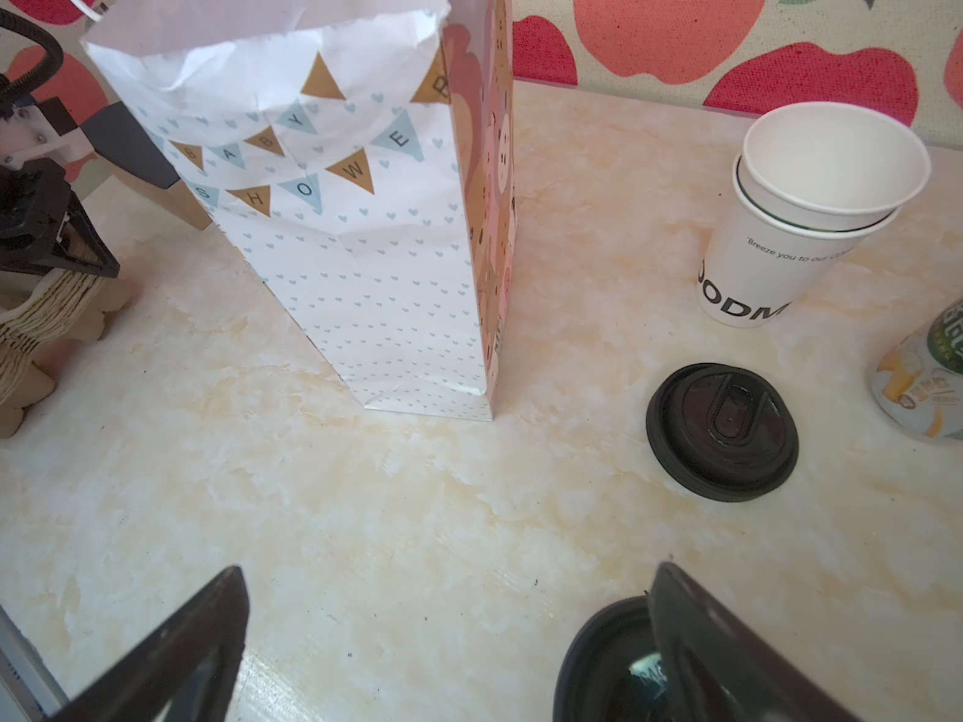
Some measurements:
Query: How far does the arm still need to advance before the fingertips are even with the gift bag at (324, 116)?
Result: 78 millimetres.
Query: Sideways and up-down adjustment to point the claw at the gift bag?
Result: Left 35 millimetres, then up 91 millimetres.
Query: What is the projected distance from the fingertips to the lid at (721, 431) along the approach direction?
Result: 157 millimetres.
Query: How far forward is the green drink can, measured from the fingertips along where the gripper points?
Result: 146 millimetres.
Query: The gripper needs to line up with the green drink can; what side-to-side move does that take?
Result: Right 292 millimetres.
